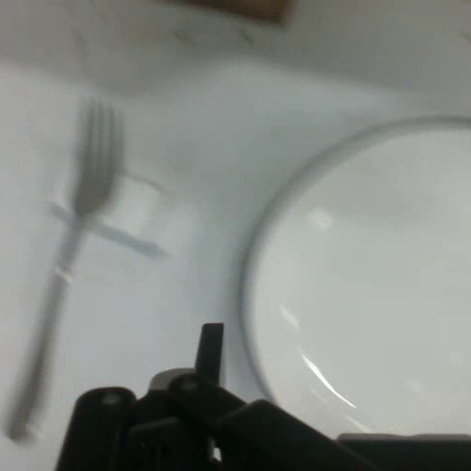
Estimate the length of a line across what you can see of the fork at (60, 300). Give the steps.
Physical size ≈ 19.3 cm
Opposite edges: (28, 435), (107, 107)
Size in the image = √((107 - 28)² + (435 - 107)²) = 337 px
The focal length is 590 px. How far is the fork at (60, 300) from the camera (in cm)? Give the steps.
Distance from the camera = focal length · physical size / size in the image = 590 · 19.3 / 337 = 33.8 cm
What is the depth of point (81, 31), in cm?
35.7
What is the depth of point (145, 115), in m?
0.344
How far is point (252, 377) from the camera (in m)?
0.318
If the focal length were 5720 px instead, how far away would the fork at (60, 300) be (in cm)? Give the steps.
Distance from the camera = focal length · physical size / size in the image = 5720 · 19.3 / 337 = 327.6 cm
